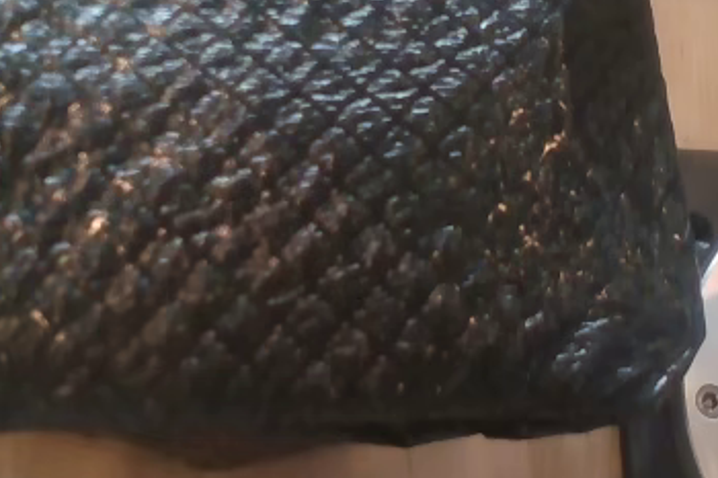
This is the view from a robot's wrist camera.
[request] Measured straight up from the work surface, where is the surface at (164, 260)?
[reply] About 99 mm.
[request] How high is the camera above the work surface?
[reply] About 312 mm.
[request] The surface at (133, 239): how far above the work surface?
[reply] About 100 mm.
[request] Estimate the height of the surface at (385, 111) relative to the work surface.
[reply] About 100 mm.
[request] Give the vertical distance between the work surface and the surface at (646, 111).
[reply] About 88 mm.
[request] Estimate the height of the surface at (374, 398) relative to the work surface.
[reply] About 94 mm.
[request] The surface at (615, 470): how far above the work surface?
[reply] About 0 mm.
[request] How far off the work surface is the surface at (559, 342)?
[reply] About 96 mm.
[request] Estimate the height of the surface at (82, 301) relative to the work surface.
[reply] About 99 mm.
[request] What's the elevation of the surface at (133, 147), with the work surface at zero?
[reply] About 100 mm.
